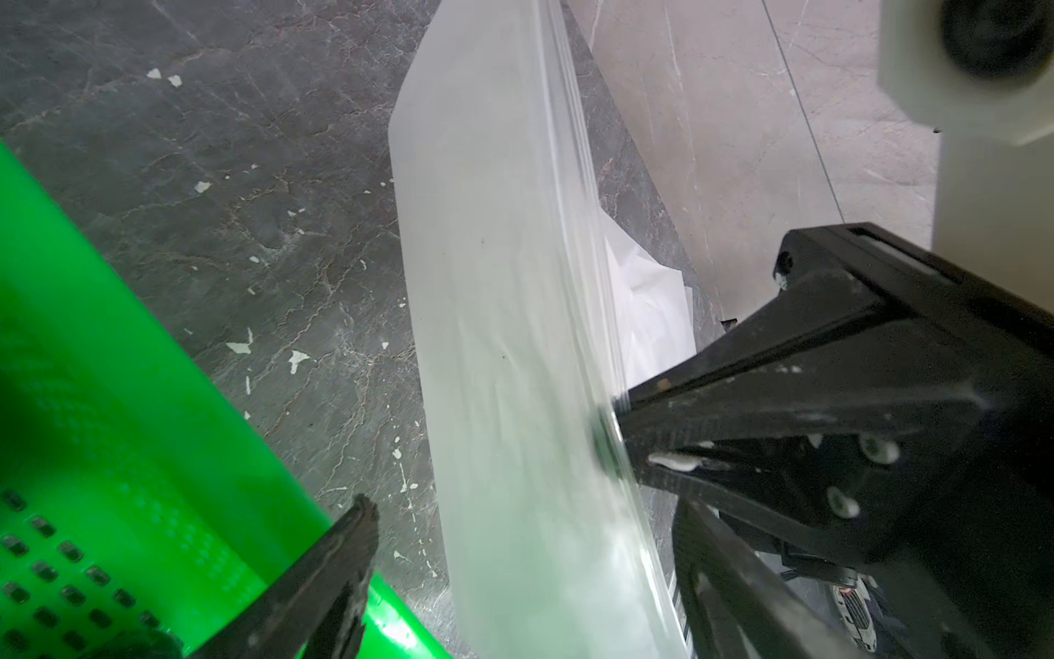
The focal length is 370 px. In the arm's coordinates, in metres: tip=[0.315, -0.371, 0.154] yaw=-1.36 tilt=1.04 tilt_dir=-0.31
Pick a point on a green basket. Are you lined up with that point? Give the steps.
Green basket: pixel (155, 513)
Spot straight below the gripper: (353, 497)
Gap right in the image ≈ -0.076 m
Gap up in the image ≈ 0.000 m
Image right, in the arm's axes = (cos(yaw), sin(yaw)) = (cos(-1.36), sin(-1.36)) = (0.209, -0.978)
Image up, in the arm's axes = (-sin(yaw), cos(yaw)) = (0.978, 0.209)
Move = gap right × image right + gap up × image up = -0.076 × (0.209, -0.978) + 0.000 × (0.978, 0.209) = (-0.016, 0.074) m
Goal = tip + move = (0.315, -0.371) + (-0.016, 0.074) = (0.299, -0.297) m
Distance to move = √((-0.016)² + 0.074²) = 0.076 m
Lined up (within 0.02 m)? 0.076 ≥ 0.02, so no
